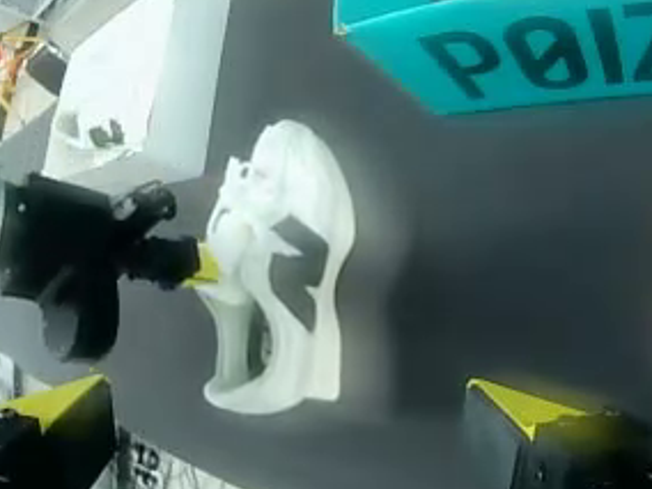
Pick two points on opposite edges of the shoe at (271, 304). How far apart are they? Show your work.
Physical size ≈ 28.1 cm
Opposite edges: (261, 412), (290, 122)
Size in pixels = √((290 − 261)² + (412 − 122)²) = 291 px
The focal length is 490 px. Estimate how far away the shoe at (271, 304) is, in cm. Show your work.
Distance from the camera = focal length × physical size ÷ size in pixels = 490 × 28.1 ÷ 291 = 47.3 cm
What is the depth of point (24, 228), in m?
0.267
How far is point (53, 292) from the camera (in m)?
0.288
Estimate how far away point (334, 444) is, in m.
0.431
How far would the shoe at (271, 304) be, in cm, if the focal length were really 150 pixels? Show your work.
Distance from the camera = focal length × physical size ÷ size in pixels = 150 × 28.1 ÷ 291 = 14.5 cm
